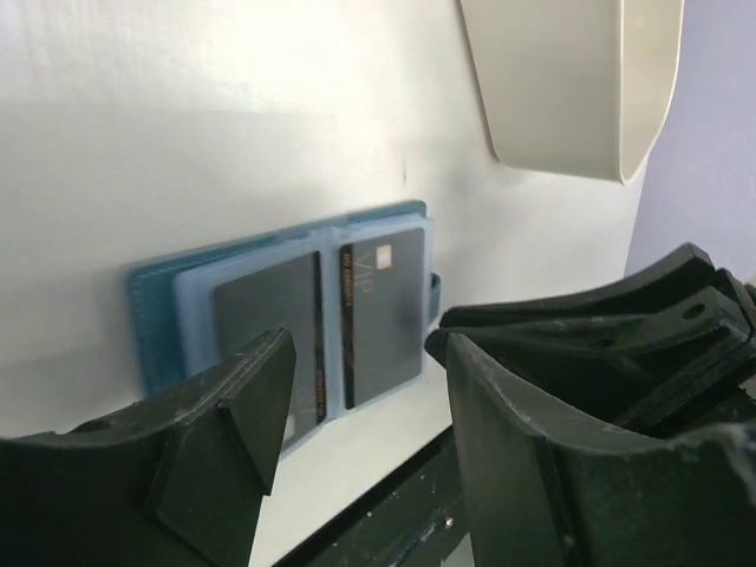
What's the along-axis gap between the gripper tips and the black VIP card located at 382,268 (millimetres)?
65 mm.
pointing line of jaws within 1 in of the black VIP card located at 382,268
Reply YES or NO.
NO.
